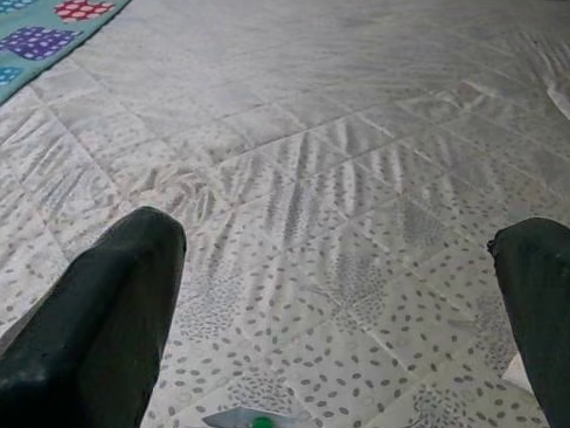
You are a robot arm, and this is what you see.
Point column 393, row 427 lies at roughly 41 cm from the camera.
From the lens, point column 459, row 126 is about 77 cm away.
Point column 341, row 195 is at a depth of 63 cm.
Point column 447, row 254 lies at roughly 56 cm from the camera.
